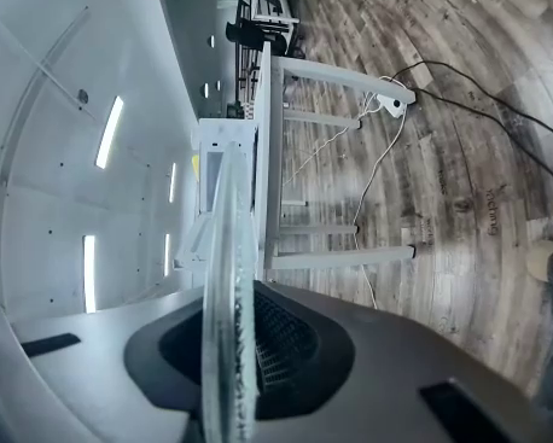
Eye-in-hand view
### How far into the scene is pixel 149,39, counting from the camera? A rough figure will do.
Around 1.85 metres.

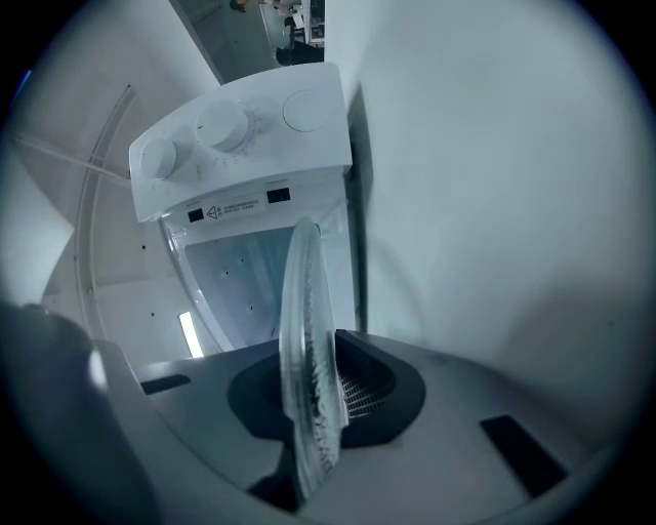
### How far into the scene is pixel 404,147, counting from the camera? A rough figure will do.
Around 0.06 metres.

